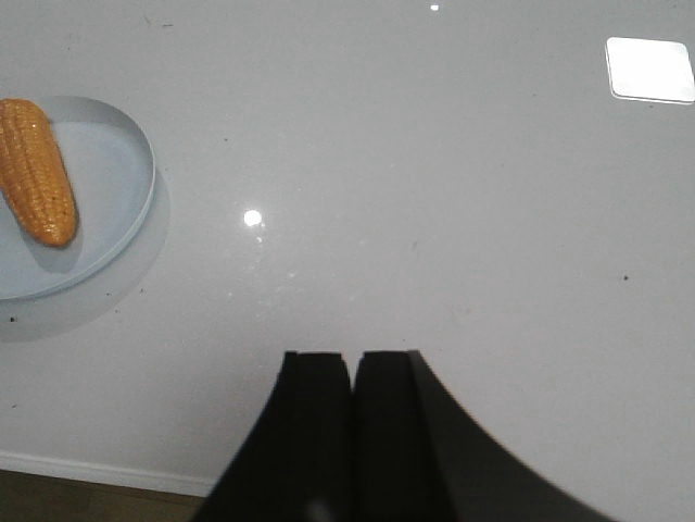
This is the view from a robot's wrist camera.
Operator: Find the distance between the spot at pixel (165, 245) and the camera. Answer in a sentence.
Robot: The range from the camera to the spot at pixel (165, 245) is 405mm.
Operator: Distance from camera to the spot at pixel (165, 348): does it exceed 190mm?
Robot: yes
Operator: Which has more distance from the camera: the spot at pixel (444, 444) or the spot at pixel (39, 65)? Answer in a sentence.
Robot: Measured from the camera, the farther of the spot at pixel (39, 65) and the spot at pixel (444, 444) is the spot at pixel (39, 65).
Operator: Pick the nearer of the spot at pixel (525, 439) and the spot at pixel (277, 25). Answer in a sentence.
Robot: Between the spot at pixel (525, 439) and the spot at pixel (277, 25), the lens is nearest to the spot at pixel (525, 439).
Operator: Let me know whether the spot at pixel (651, 472) is farther from the camera than 200mm.
Robot: yes
